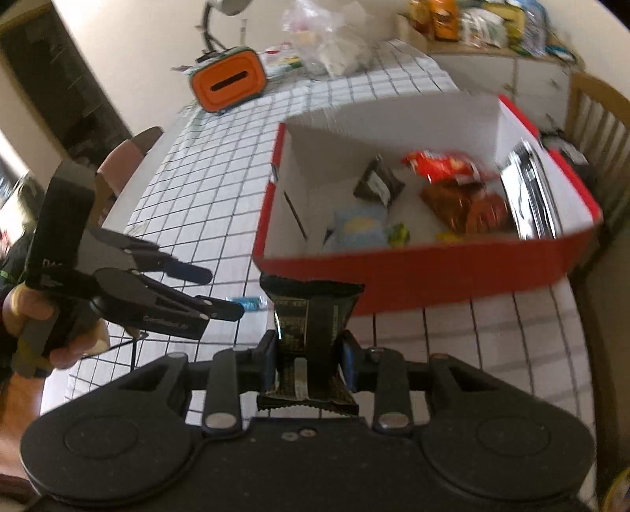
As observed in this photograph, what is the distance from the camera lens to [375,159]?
0.324 metres

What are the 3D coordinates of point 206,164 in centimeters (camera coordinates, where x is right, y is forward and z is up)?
(-20.6, 53.3, 20.8)

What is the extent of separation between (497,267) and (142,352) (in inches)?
15.46

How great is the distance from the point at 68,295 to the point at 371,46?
0.799 m

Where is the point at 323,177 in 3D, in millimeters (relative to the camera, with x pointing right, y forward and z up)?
(18, 386, 123)

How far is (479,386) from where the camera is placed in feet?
0.224

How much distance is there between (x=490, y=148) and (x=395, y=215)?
0.177 meters

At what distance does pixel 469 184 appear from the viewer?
258 mm

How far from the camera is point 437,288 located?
0.221 metres

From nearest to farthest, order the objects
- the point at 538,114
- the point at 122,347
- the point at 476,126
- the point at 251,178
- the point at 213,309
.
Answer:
1. the point at 213,309
2. the point at 476,126
3. the point at 122,347
4. the point at 251,178
5. the point at 538,114

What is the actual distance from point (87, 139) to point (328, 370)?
3.858 meters

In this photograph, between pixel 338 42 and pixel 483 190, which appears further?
pixel 338 42

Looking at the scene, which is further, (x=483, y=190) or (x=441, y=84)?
(x=441, y=84)

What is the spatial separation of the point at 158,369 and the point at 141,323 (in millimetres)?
115

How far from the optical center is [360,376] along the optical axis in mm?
89

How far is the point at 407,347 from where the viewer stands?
244 mm

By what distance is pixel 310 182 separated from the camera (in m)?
0.390

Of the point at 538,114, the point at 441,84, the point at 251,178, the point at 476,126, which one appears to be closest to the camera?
the point at 476,126

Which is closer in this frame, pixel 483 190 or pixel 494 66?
pixel 483 190

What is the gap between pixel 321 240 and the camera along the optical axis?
1.104ft

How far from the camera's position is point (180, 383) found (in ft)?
0.243

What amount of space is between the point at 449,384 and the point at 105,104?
346.4cm

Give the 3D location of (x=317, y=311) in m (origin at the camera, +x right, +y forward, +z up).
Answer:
(0.003, 0.112, -0.017)
